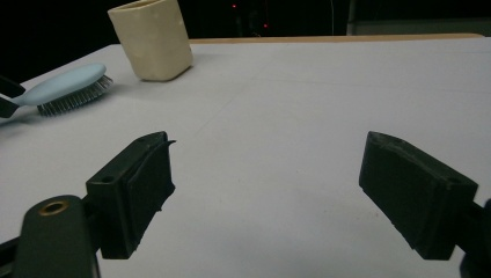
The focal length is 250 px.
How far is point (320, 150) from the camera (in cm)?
21.2
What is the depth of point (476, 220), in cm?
6.4
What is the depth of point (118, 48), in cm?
63.7
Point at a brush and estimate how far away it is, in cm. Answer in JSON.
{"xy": [65, 92], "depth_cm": 34.8}
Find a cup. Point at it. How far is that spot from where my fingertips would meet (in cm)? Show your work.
Where the fingertips would meet: at (264, 153), depth ≈ 11.2 cm
Cup: at (147, 21), depth ≈ 33.6 cm
Forward = object depth - fingertip depth = 33.6 - 11.2 = 22.4 cm
Right of the fingertips ≈ -13.9 cm
Down from the fingertips ≈ -16.4 cm
Distance = √(forward² + right² + down²) = √(22.4² + (-13.9)² + (-16.4)²) = 31.0 cm
